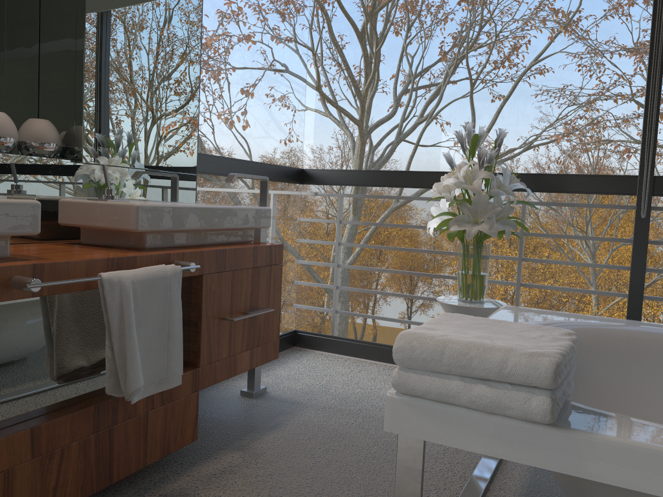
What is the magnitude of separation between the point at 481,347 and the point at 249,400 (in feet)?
5.45

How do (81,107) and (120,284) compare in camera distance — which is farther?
(81,107)

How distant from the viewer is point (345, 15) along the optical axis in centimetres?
1504

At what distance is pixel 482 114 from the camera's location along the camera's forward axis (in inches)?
196

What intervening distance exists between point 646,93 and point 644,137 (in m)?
0.20

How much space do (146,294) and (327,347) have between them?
6.42ft

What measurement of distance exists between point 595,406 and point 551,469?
100cm

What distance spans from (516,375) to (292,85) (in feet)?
16.7

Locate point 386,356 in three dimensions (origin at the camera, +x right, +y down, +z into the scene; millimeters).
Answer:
(309, 641, 3241)

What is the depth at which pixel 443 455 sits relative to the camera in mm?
2066

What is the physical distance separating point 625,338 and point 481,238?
0.75 meters

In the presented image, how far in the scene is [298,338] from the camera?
3495 mm

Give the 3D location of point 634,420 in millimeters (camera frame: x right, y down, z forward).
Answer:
(571, 335, 1080)

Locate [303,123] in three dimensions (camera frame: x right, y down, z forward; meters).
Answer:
(-0.29, -1.22, 5.88)

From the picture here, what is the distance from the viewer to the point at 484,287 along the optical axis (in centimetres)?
251

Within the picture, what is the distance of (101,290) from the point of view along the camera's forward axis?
1474 millimetres

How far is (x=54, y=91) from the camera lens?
2044mm

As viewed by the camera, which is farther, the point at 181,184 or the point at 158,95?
the point at 181,184

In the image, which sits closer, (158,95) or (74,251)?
(74,251)

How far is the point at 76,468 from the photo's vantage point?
1.52 m

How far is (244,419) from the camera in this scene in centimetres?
231

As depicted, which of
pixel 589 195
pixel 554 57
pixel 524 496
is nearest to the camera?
pixel 524 496

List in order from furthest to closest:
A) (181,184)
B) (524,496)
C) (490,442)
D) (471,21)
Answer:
(471,21) → (181,184) → (524,496) → (490,442)
